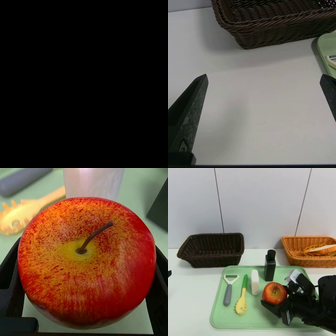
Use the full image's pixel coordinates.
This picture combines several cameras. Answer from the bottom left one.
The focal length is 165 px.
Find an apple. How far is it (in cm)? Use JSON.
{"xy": [86, 263], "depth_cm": 8.0}
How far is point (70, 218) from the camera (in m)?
0.094
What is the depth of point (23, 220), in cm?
18.7
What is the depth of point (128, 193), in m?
0.224
